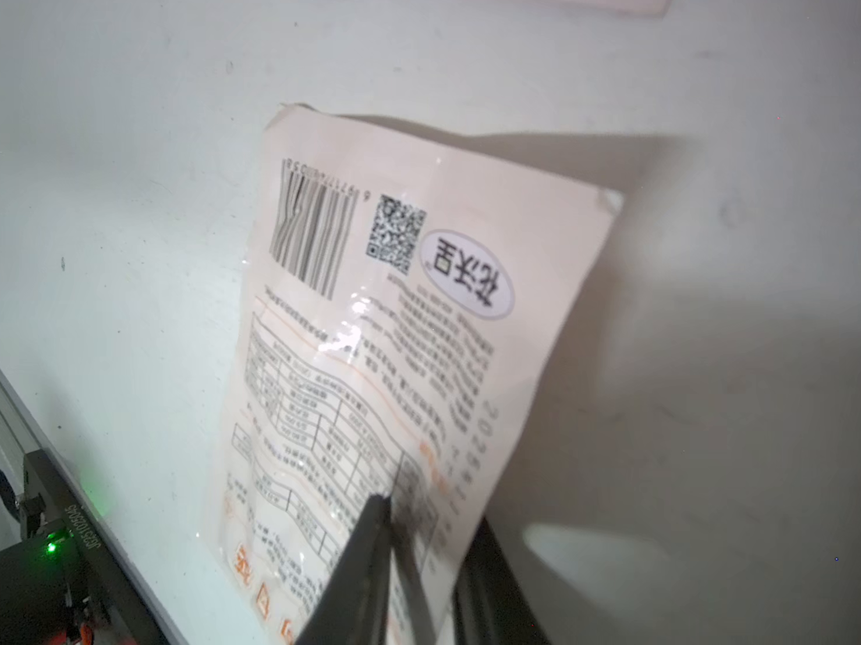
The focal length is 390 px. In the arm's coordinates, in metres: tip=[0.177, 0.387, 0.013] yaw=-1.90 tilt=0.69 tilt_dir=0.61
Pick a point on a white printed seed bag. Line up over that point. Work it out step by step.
White printed seed bag: at (424, 250)
Spot straight below the gripper: (416, 517)
Error right in the picture ≈ 0.004 m
Error up in the picture ≈ 0.059 m
Picture right, in the arm's axes = (cos(yaw), sin(yaw)) = (cos(-1.90), sin(-1.90)) = (-0.323, -0.946)
Picture up, in the arm's axes = (-sin(yaw), cos(yaw)) = (0.946, -0.323)
Move = error right * picture right + error up * picture up = 0.004 * (-0.323, -0.946) + 0.059 * (0.946, -0.323) = (0.055, -0.023) m
New position = tip + move = (0.177, 0.387) + (0.055, -0.023) = (0.232, 0.364) m
Distance to move = sqrt(0.055^2 + (-0.023)^2) = 0.060 m
Lined up before the move (within 0.02 m)? 0.060 >= 0.02, so no
